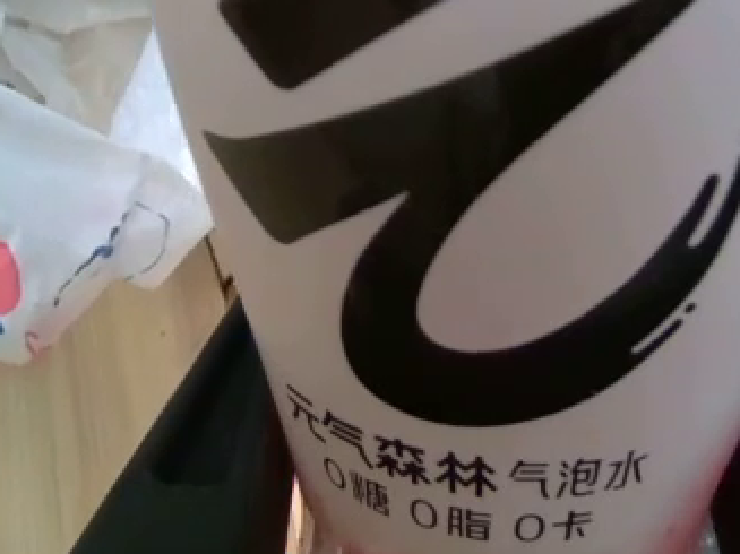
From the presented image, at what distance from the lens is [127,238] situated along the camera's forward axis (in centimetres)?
29.3

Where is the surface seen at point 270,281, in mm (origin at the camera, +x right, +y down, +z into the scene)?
(-9, 1, 71)

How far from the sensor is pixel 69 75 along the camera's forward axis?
40.0 centimetres

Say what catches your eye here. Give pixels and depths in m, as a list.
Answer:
- bottle (508,227): 0.057 m

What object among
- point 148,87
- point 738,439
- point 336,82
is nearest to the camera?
point 336,82

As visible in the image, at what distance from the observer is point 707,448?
0.253 feet

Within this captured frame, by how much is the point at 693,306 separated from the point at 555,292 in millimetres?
13

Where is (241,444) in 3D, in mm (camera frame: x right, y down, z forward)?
(-15, 19, 86)

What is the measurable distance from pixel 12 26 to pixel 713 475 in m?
0.383

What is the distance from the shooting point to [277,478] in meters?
0.092

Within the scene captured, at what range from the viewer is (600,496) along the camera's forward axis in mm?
75

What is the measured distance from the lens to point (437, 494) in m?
0.077

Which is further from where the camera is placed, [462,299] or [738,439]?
[738,439]

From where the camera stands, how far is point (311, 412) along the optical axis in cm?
7.9

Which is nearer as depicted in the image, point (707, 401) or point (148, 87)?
point (707, 401)

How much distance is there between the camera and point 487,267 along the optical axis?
2.35 inches

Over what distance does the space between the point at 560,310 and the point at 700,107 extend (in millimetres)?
20

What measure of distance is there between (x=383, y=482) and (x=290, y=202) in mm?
34
